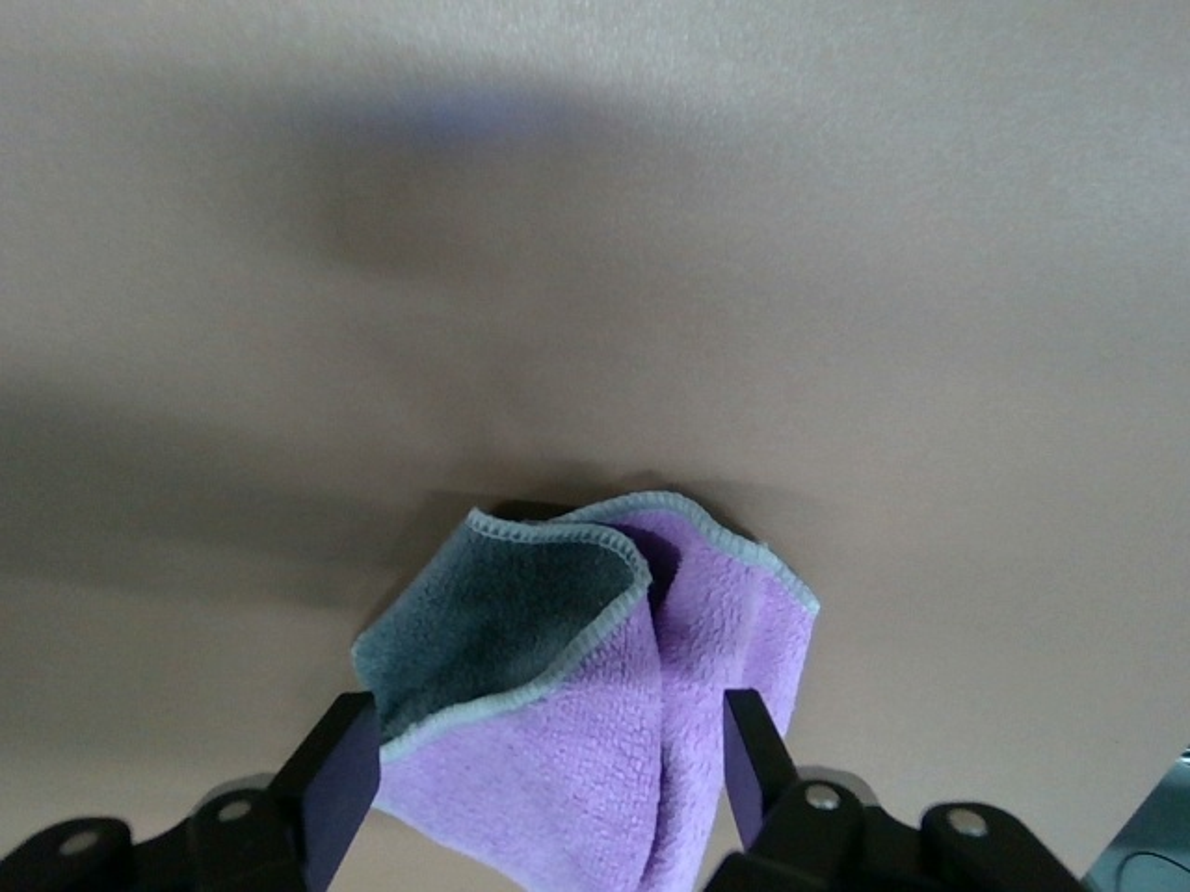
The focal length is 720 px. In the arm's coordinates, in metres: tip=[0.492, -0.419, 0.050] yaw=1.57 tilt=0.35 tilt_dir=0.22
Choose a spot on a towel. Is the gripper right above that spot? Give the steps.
Towel: pixel (595, 744)
Where the gripper would land: (549, 654)
Gap right in the image ≈ 0.010 m
Gap up in the image ≈ -0.024 m
Image right, in the arm's axes = (cos(yaw), sin(yaw)) = (cos(1.57), sin(1.57)) = (0.001, 1.000)
Image up, in the arm's axes = (-sin(yaw), cos(yaw)) = (-1.000, 0.001)
Move = gap right × image right + gap up × image up = 0.010 × (0.001, 1.000) + (-0.024) × (-1.000, 0.001) = (0.024, 0.010) m
Target = tip + move = (0.492, -0.419) + (0.024, 0.010) = (0.516, -0.409) m
Length of the move = √(0.024² + 0.010²) = 0.026 m
Lined up (within 0.02 m)? 0.026 ≥ 0.02, so no
